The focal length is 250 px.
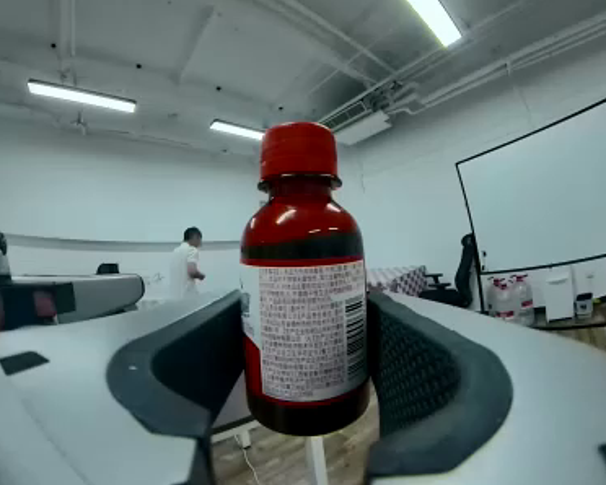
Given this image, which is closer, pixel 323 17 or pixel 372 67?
pixel 323 17

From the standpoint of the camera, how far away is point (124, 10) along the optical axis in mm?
1548

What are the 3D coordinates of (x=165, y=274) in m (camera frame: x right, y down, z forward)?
(-2.378, 0.642, 4.160)

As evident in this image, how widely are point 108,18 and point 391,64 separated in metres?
3.914

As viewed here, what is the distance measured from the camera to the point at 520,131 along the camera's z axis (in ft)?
8.217

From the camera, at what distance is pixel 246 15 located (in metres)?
1.831

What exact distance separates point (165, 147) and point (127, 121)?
0.862 metres

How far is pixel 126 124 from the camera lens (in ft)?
11.057

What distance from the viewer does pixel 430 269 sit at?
3768 mm

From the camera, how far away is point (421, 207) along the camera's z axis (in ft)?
12.359

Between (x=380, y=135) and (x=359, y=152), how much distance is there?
543mm

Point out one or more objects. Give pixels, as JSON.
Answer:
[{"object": "bottle", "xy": [303, 285]}]

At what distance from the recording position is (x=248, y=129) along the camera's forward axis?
3.333 meters

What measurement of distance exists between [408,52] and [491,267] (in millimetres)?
3094

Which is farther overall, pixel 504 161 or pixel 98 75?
pixel 98 75

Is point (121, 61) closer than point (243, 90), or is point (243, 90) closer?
point (121, 61)

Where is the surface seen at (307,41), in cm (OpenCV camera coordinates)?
(4.9, -234.3, 230.6)

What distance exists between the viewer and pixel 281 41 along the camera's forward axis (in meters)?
2.425
